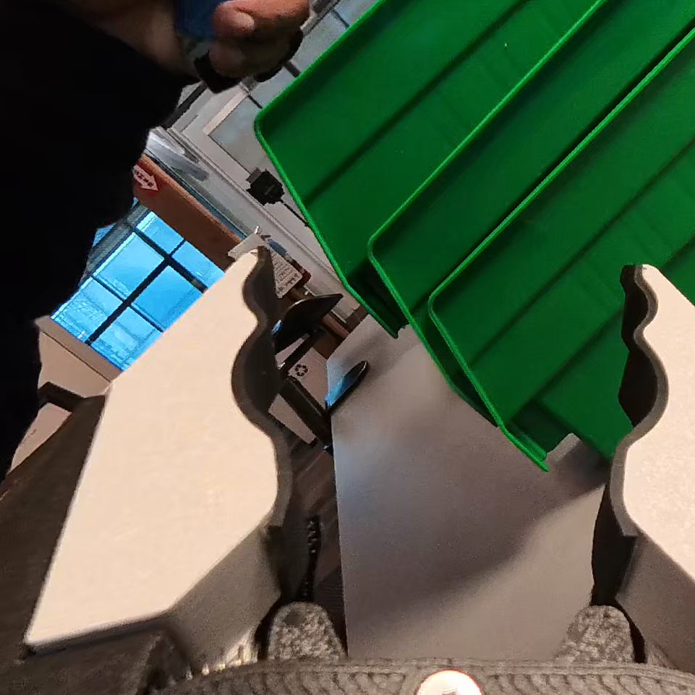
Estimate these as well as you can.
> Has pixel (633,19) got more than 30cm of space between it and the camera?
nope
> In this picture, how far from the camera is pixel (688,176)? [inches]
I'd say 6.5in.
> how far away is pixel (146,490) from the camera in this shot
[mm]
81mm or so.
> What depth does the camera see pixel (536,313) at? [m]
It's roughly 0.178m from the lens.
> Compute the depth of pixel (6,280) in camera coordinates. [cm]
Its depth is about 37.9cm.
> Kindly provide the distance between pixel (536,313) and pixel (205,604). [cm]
Looks like 13.9cm.
